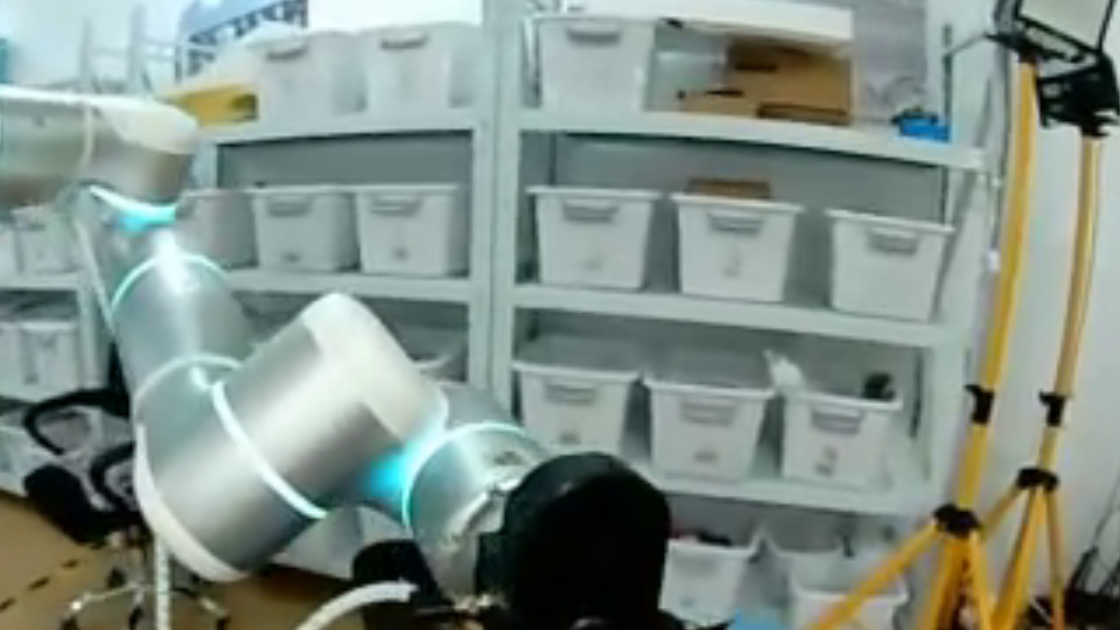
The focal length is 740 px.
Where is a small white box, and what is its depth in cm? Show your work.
Pixel: (593, 232)
Endpoints: (542, 235), (650, 240)
Apparent size = √((650 - 542)² + (240 - 235)²) = 108 px
Real size ≈ 24.8 cm
Distance from the camera = focal length × real size / apparent size = 740 × 24.8 / 108 = 169.9 cm
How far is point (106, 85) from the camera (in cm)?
200.2
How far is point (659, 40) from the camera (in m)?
1.695
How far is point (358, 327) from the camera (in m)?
0.394
